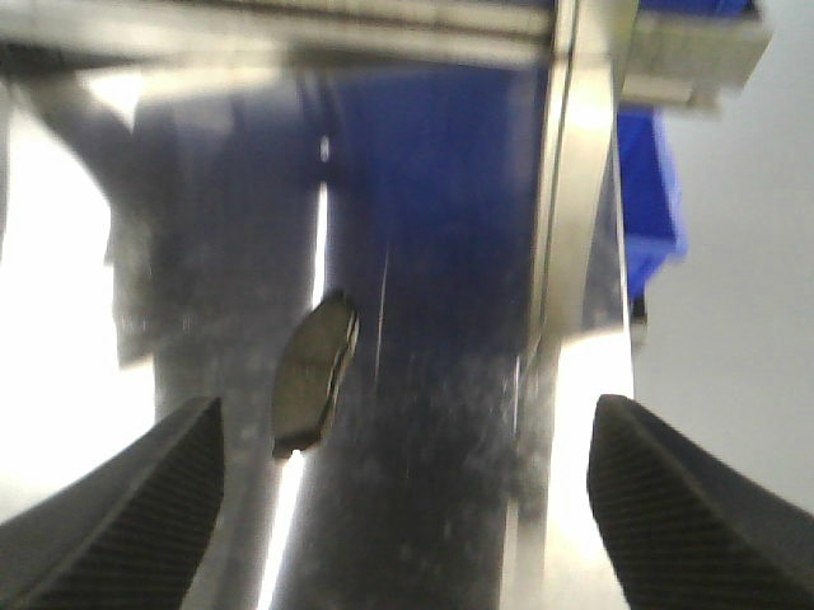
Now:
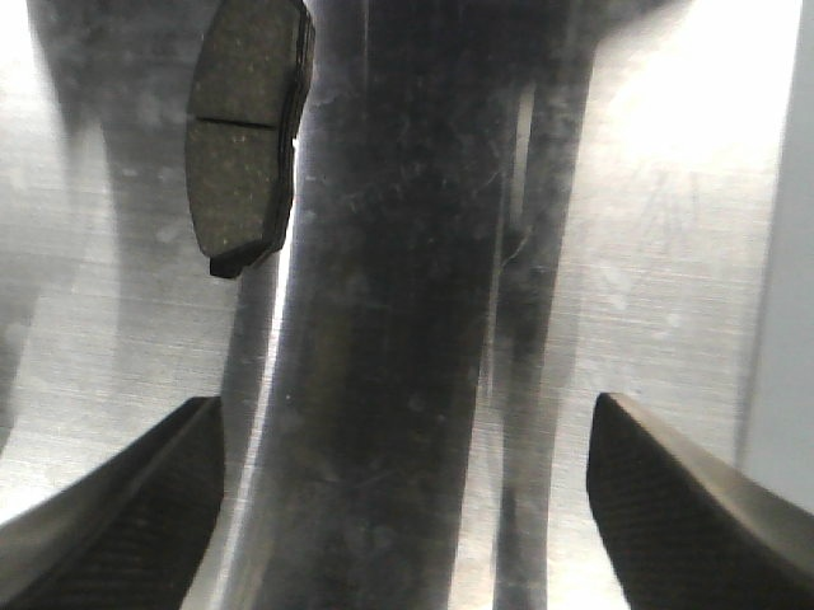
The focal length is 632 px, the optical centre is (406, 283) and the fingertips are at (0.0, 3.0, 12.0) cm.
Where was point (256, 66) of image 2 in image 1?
[326, 336]
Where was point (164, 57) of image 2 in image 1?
[271, 335]
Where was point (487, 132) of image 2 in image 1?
[459, 380]
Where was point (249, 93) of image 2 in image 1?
[319, 349]
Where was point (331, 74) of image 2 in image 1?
[364, 347]
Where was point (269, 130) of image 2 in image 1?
[328, 367]
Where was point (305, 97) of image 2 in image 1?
[349, 355]
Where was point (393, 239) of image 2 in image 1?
[397, 437]
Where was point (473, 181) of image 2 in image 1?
[450, 405]
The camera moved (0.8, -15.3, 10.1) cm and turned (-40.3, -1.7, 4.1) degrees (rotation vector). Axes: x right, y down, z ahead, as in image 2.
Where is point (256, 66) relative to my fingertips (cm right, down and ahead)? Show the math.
Match in image 1: (326, 336)
Lens distortion: small
Without the rotation = (326, 336) rotated by (40.3, 1.7, -4.1) degrees = (316, -160)
Shift in y = -160 − 66 = -226 px
Pixels from centre = -160 − 283 = -443 px
Depth = (focal length × move down − pixels from centre × move ahead) / shift = (632 × (-15.3) − (-443) × 10.1) / (-226) = (-9669.6 − (-4474.3)) / (-226) = -5195.3 / (-226) = 23.0 cm
Right of the camera = (x − centre x) × depth / focal length = (256 − 406) × 23.0 / 632 = -5.5 cm
Down from the camera = (y − centre y) × depth / focal length = (66 − 283) × 23.0 / 632 = -7.9 cm
Offset = (right, down, depth) − fingertips = (-5.5, -7.9, 23.0) − (0.0, 3.0, 12.0) = (-5.5, -10.9, 11.0) cm
Between the fingers? no
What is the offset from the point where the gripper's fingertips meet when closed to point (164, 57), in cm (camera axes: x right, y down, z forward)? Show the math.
Match in image 1: (271, 335)
Lens distortion: small
Without the rotation = (271, 335) rotated by (40.3, 1.7, -4.1) degrees = (250, -155)
Shift in y = -155 − 57 = -212 px
Pixels from centre = -155 − 283 = -438 px
Depth = (focal length × move down − pixels from centre × move ahead) / shift = (632 × (-15.3) − (-438) × 10.1) / (-212) = (-9669.6 − (-4423.8)) / (-212) = -5245.8 / (-212) = 24.7 cm
Right of the camera = (x − centre x) × depth / focal length = (164 − 406) × 24.7 / 632 = -9.5 cm
Down from the camera = (y − centre y) × depth / focal length = (57 − 283) × 24.7 / 632 = -8.8 cm
Offset = (right, down, depth) − fingertips = (-9.5, -8.8, 24.7) − (0.0, 3.0, 12.0) = (-9.5, -11.8, 12.7) cm
Between the fingers? no
